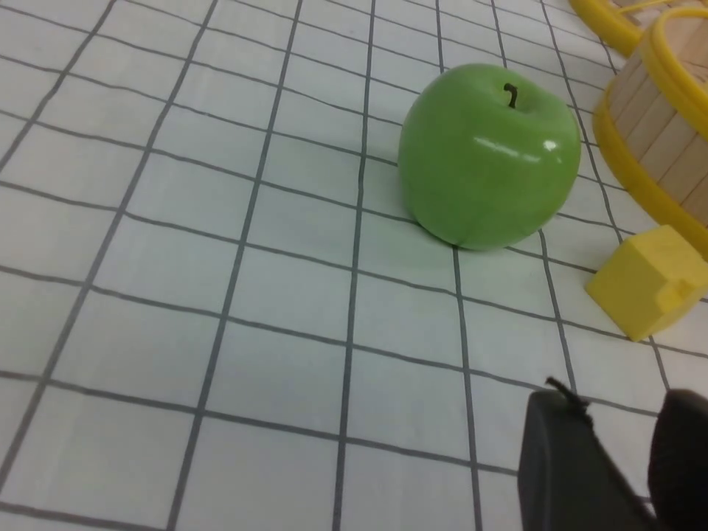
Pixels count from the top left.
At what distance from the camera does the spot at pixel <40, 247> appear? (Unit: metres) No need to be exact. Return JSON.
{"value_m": 0.24}
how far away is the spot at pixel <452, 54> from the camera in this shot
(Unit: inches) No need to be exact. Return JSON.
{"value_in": 17}
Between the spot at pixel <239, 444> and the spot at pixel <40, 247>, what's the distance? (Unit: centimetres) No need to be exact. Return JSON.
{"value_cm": 10}
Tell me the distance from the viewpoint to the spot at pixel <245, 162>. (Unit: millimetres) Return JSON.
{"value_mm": 304}
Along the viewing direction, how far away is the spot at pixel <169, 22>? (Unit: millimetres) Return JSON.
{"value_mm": 365}
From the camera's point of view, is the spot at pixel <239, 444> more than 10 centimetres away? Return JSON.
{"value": true}
